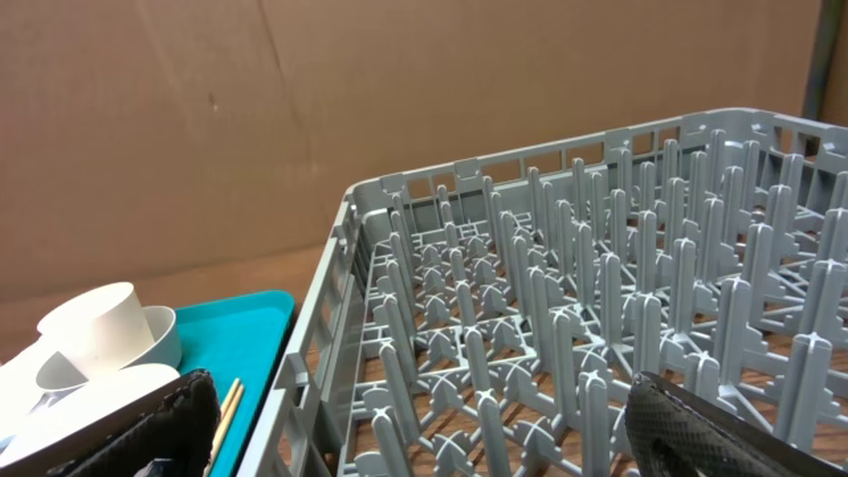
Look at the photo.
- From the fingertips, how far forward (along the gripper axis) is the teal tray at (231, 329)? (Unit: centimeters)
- That'd be 32.1 centimeters.
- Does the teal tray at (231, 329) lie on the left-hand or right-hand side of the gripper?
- The answer is left.
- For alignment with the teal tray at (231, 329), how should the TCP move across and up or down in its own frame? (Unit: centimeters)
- Go 21.5 centimeters left and 22.3 centimeters down.
